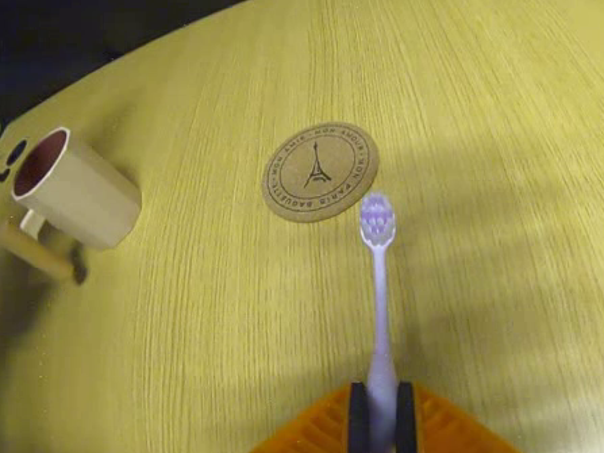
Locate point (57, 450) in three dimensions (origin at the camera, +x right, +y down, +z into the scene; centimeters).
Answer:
(-22.3, 22.2, 28.9)

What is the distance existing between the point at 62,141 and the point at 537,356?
15.39 inches

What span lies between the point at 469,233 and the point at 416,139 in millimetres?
97

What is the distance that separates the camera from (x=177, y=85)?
19.02 inches

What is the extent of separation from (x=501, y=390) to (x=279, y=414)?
5.08 inches

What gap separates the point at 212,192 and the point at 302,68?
171 mm

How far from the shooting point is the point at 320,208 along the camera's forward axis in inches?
12.04

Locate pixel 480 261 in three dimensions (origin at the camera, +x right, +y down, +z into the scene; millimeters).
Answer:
(103, 24, 238)

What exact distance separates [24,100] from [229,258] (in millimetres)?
622

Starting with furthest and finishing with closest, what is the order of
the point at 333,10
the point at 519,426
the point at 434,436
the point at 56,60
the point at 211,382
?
the point at 56,60, the point at 333,10, the point at 211,382, the point at 519,426, the point at 434,436

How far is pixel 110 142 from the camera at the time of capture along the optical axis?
1.560 ft

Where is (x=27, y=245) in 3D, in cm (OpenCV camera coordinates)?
(-23.1, 2.1, 31.1)

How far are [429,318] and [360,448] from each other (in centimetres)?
14.2

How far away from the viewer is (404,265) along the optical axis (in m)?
0.257

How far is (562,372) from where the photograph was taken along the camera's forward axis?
0.186 meters

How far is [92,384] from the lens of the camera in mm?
308

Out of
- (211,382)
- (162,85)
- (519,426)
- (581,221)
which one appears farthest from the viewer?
(162,85)

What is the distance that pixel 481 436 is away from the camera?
102 millimetres

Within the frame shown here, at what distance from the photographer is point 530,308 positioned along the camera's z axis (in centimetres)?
21.1

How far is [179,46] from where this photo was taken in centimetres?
53.8

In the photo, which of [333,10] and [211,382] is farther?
[333,10]

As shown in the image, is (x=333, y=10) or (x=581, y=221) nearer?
(x=581, y=221)

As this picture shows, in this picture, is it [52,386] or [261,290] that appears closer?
[261,290]
